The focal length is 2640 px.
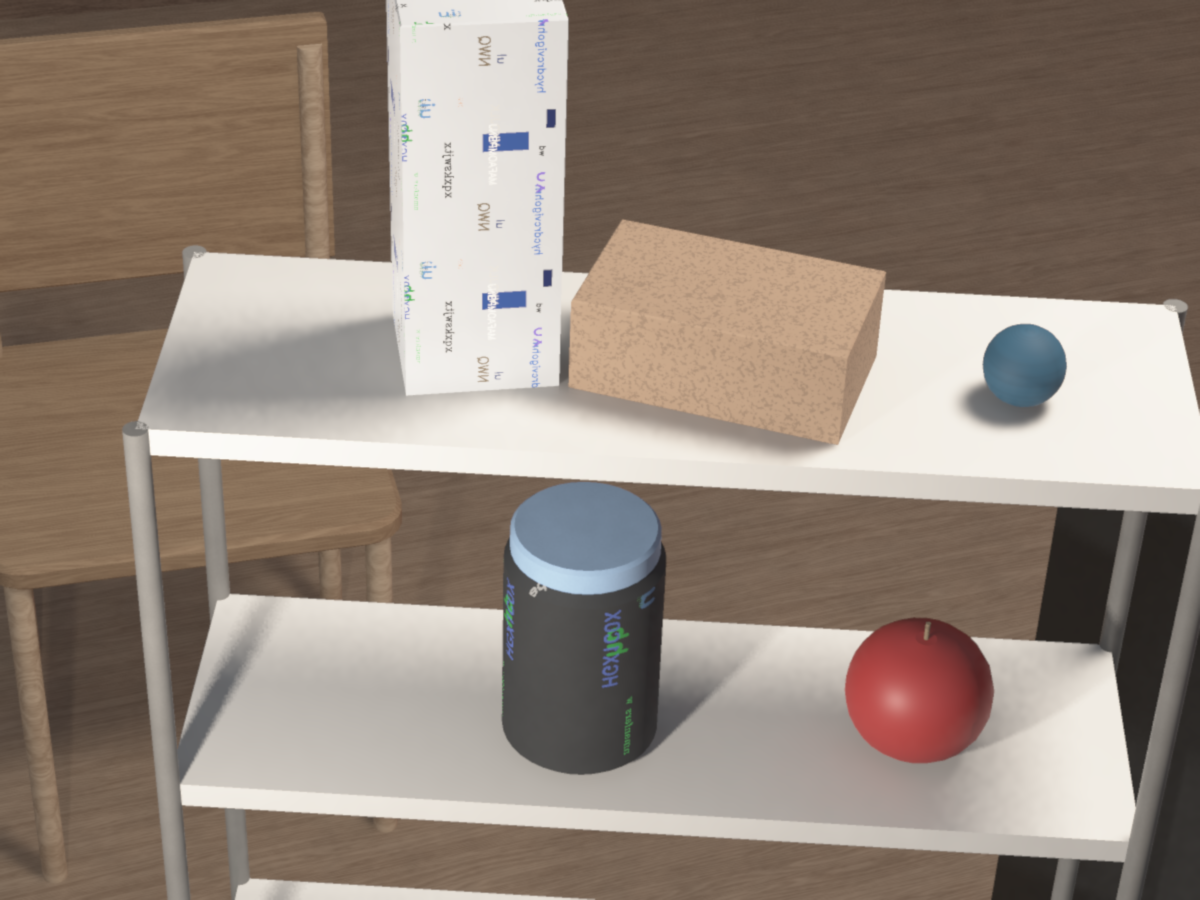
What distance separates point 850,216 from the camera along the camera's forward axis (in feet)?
13.772

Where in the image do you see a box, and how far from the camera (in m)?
[477, 191], 1.192 m

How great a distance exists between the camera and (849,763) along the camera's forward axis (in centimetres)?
138.9

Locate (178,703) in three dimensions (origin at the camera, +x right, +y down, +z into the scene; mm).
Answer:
(-517, 311, 3233)

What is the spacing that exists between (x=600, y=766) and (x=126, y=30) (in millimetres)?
1669

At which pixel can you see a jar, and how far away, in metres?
(582, 628), 1.309 metres

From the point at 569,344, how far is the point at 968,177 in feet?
10.176

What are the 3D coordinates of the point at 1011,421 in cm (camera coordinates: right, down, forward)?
(19.5, -1.4, 125.2)

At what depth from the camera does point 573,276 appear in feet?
4.403

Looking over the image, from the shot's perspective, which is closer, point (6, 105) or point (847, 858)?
point (6, 105)

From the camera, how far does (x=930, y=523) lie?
356.6 cm

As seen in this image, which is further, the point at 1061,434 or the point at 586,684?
the point at 586,684

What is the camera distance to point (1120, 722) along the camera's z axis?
142.1 cm

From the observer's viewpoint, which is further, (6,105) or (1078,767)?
(6,105)

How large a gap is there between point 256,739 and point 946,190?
303.0 centimetres

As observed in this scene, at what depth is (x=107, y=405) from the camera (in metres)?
2.945

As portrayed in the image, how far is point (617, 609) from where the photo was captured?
1.305m

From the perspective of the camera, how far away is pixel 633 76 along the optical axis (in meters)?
4.547

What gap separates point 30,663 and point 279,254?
0.562 meters
